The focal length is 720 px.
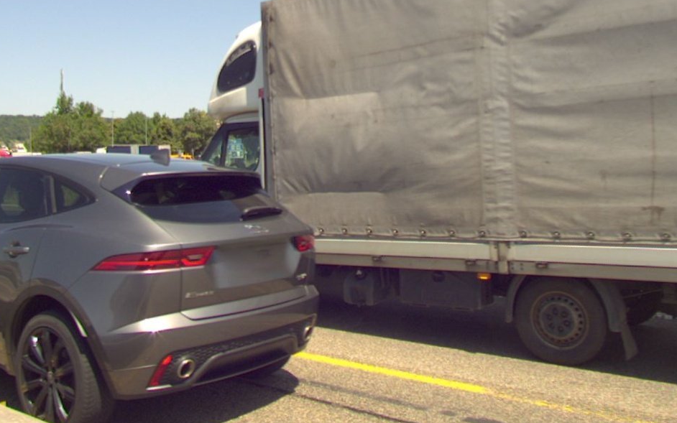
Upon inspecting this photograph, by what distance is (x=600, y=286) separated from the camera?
547cm

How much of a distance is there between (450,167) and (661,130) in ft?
5.00

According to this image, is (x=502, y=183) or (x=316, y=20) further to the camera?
(x=316, y=20)

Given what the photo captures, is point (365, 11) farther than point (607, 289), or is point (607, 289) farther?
point (365, 11)

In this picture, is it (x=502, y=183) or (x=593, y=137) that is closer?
(x=593, y=137)

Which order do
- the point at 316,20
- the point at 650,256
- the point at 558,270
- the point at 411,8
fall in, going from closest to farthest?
the point at 650,256
the point at 558,270
the point at 411,8
the point at 316,20

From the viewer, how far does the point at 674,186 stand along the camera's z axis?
504 cm

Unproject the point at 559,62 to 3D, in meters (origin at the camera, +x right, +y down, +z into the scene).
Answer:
(1.58, -1.06, 5.35)

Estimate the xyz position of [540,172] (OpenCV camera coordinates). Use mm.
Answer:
(1479, -295, 5511)

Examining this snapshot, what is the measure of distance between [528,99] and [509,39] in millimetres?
474

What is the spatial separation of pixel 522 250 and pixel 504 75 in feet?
4.23

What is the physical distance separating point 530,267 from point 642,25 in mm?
1821

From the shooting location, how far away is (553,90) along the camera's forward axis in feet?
17.6

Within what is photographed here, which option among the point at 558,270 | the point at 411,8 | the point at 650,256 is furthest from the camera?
the point at 411,8

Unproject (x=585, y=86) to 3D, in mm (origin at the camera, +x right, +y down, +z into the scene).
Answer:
(1734, -874, 5278)

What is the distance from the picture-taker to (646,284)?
533 centimetres

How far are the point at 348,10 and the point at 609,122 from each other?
7.71 feet

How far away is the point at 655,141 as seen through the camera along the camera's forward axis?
510 cm

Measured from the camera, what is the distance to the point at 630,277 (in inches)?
208

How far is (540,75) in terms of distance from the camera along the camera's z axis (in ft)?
18.0

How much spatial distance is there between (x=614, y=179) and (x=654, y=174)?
0.26m

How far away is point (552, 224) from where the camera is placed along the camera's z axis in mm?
5496

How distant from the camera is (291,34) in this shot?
276 inches
